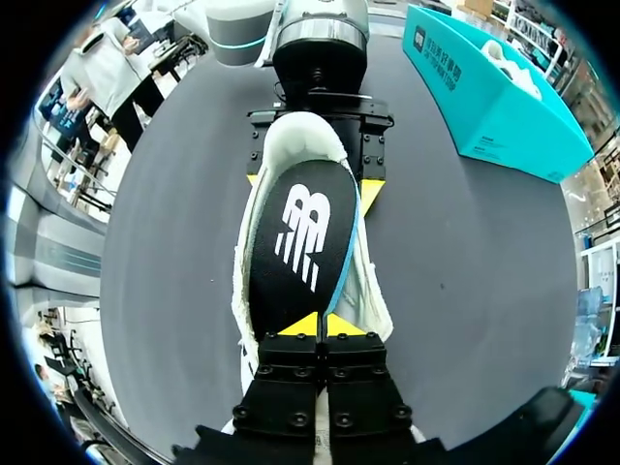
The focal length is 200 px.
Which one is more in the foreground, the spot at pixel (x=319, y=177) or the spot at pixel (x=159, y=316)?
spot at pixel (x=319, y=177)
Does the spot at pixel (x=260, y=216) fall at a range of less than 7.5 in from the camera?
Yes
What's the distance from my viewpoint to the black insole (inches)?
4.5
